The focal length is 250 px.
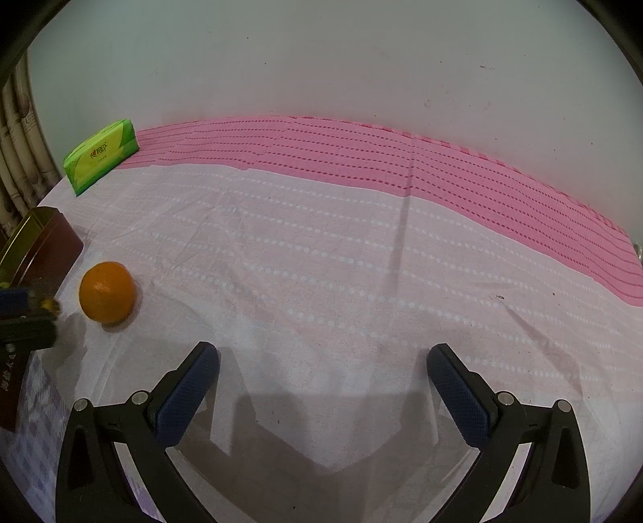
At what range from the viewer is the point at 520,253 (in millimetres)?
153

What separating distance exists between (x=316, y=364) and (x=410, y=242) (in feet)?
0.318

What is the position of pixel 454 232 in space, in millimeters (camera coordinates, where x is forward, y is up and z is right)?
(161, 29, 96)

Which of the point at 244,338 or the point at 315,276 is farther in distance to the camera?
the point at 315,276

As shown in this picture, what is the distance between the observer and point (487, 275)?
139mm

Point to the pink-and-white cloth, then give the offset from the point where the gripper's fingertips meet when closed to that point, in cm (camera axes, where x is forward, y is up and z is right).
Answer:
(322, 250), offset (2.0, 5.0, -0.2)

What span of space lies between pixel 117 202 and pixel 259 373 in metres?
0.249

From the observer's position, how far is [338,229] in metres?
0.161

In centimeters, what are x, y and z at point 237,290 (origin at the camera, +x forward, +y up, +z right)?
(13.2, -1.0, -4.8)

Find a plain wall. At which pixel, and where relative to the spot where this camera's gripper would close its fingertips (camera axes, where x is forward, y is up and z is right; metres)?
(322, 60), offset (0.093, 0.296, -0.002)

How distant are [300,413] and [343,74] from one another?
33.3 cm

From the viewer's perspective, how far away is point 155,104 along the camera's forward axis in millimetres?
306

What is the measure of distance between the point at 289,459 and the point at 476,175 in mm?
285

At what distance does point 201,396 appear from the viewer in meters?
0.083

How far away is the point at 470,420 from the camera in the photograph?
6.0 cm

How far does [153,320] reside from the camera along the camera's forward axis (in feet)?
0.390

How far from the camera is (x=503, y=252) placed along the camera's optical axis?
0.498 feet

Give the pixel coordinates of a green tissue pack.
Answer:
(101, 155)

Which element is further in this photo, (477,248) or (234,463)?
(477,248)

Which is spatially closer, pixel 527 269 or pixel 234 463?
pixel 234 463
